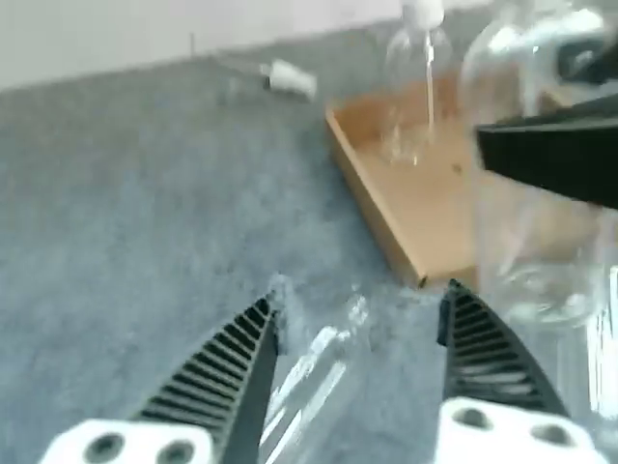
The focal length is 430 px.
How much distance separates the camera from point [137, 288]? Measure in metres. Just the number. 0.299
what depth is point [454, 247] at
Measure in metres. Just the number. 0.291
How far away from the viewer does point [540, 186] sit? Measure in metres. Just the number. 0.106
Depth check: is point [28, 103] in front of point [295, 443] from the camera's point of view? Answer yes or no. No
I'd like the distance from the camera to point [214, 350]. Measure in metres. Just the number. 0.103
